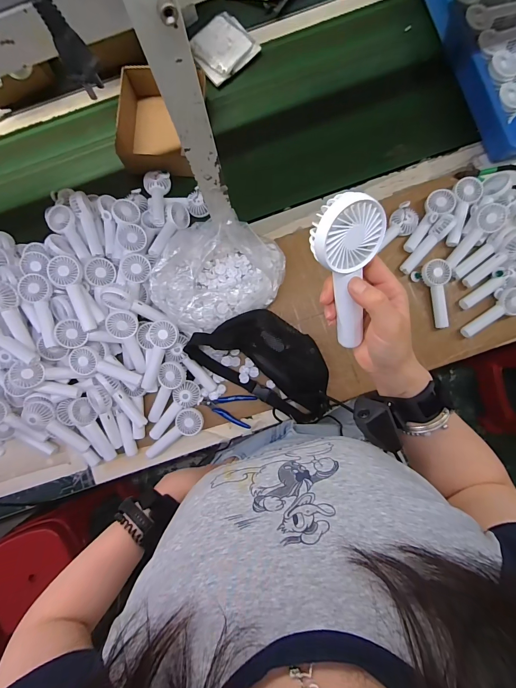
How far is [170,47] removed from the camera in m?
0.275

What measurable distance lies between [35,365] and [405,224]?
79.4 cm

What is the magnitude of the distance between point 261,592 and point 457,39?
39.81 inches

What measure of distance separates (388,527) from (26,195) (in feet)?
3.408

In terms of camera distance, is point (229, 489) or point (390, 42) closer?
point (229, 489)

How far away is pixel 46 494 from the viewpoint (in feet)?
2.266

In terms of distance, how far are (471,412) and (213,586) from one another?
145.5cm

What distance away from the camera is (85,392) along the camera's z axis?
65.2 cm

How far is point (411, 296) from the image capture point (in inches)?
27.25

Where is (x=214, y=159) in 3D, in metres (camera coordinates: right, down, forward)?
(-0.058, -0.249, 0.428)

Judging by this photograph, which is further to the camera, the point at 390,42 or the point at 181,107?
the point at 390,42

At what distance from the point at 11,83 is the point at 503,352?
1.620 meters

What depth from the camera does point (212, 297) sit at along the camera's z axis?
2.006 ft

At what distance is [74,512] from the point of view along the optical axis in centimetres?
97.6

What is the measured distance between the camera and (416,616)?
16.2 centimetres

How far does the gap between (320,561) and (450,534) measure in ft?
0.280

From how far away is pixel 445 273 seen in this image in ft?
2.162

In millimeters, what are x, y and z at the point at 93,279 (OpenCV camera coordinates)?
(-319, -126, 614)

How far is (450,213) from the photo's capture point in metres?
0.654

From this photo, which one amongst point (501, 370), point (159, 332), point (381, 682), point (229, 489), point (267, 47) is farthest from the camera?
point (501, 370)

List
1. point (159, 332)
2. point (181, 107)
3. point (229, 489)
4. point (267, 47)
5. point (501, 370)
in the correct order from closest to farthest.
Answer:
1. point (229, 489)
2. point (181, 107)
3. point (159, 332)
4. point (267, 47)
5. point (501, 370)

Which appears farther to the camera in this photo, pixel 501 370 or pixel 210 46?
pixel 501 370

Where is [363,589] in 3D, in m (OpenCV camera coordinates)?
(0.062, 0.144, 0.186)
